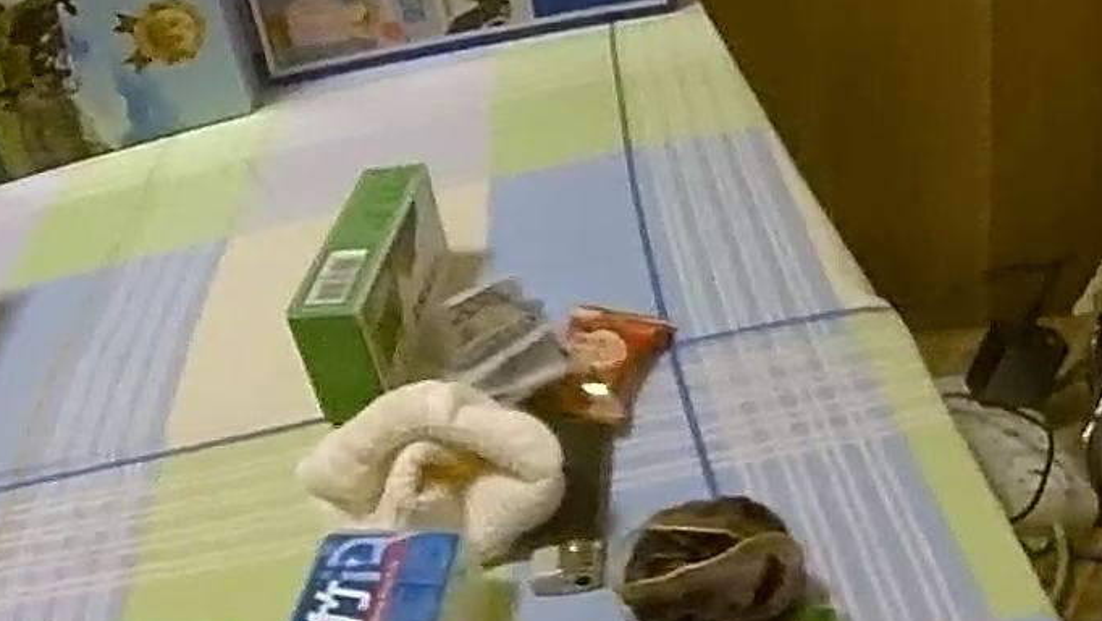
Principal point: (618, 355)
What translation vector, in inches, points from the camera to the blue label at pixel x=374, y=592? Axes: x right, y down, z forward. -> -3.2, 2.8, 14.4
